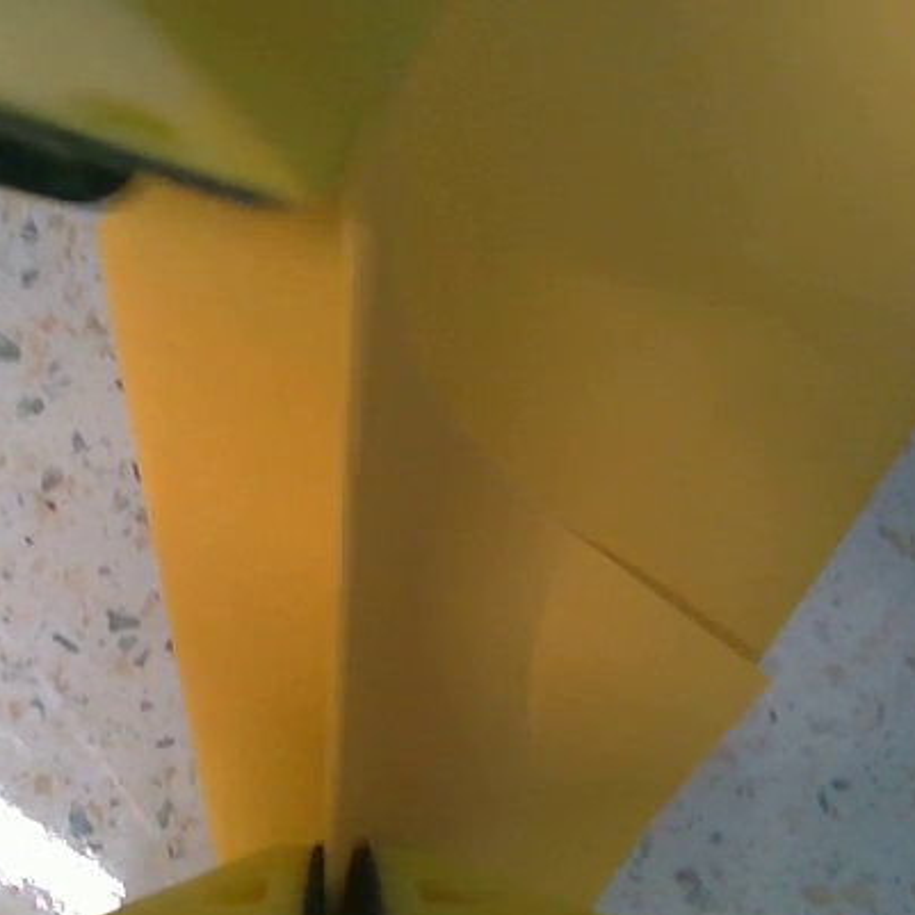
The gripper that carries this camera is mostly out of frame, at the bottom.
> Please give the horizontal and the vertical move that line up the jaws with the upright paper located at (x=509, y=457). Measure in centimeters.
Right by 2.1 cm, then up by 3.4 cm.
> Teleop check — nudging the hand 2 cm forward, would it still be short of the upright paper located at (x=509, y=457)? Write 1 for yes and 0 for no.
1
